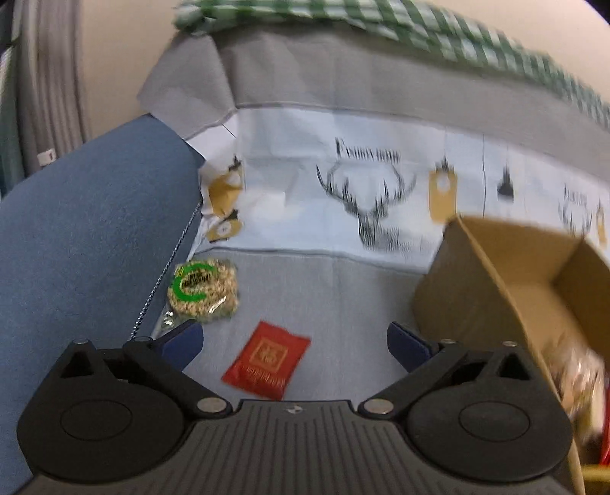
red snack packet pixel: (267, 360)
camera-to-blue armrest at pixel (76, 236) distance: 16.5 cm.
camera range to the cardboard box: 17.7 cm.
